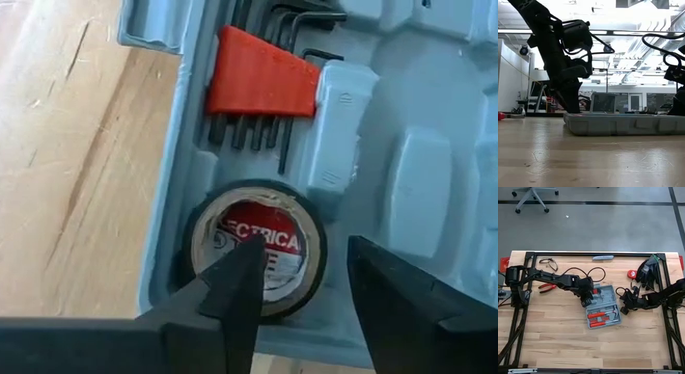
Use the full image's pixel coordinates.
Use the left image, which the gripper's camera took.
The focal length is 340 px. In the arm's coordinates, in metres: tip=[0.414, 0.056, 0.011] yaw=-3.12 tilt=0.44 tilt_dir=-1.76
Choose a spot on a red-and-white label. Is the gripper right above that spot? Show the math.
Red-and-white label: pixel (269, 221)
Spot straight below the gripper: (304, 248)
Error right in the image ~ -0.012 m
Error up in the image ~ 0.008 m
Image right, in the arm's axes = (cos(yaw), sin(yaw)) = (cos(-3.12), sin(-3.12)) = (-1.000, -0.022)
Image up, in the arm's axes = (-sin(yaw), cos(yaw)) = (0.022, -1.000)
Move = error right * image right + error up * image up = -0.012 * (-1.000, -0.022) + 0.008 * (0.022, -1.000) = (0.012, -0.008) m
Goal = tip + move = (0.414, 0.056) + (0.012, -0.008) = (0.426, 0.048) m
Length of the move = sqrt(0.012**2 + (-0.008)**2) = 0.014 m
Lined up (within 0.02 m)? 0.014 < 0.02, so yes
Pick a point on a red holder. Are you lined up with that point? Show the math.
Red holder: pixel (263, 75)
Spot straight below the gripper: (304, 248)
Error right in the image ~ -0.014 m
Error up in the image ~ 0.054 m
Image right, in the arm's axes = (cos(yaw), sin(yaw)) = (cos(-3.12), sin(-3.12)) = (-1.000, -0.022)
Image up, in the arm's axes = (-sin(yaw), cos(yaw)) = (0.022, -1.000)
Move = error right * image right + error up * image up = -0.014 * (-1.000, -0.022) + 0.054 * (0.022, -1.000) = (0.015, -0.054) m
Goal = tip + move = (0.414, 0.056) + (0.015, -0.054) = (0.429, 0.002) m
Length of the move = sqrt(0.015**2 + (-0.054)**2) = 0.056 m
Lined up (within 0.02 m)? 0.056 >= 0.02, so no
